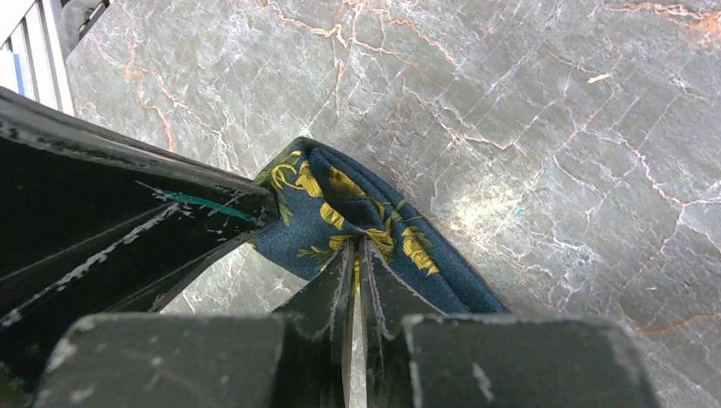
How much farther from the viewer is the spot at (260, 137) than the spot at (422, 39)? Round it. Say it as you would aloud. four centimetres
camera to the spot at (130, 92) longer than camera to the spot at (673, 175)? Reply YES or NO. YES
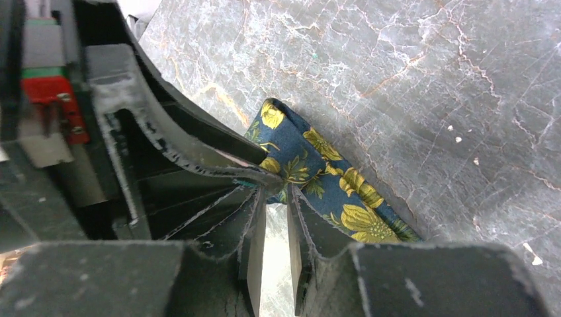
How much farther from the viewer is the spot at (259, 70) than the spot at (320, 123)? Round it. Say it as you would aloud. five centimetres
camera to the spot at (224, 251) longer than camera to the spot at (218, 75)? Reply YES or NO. NO
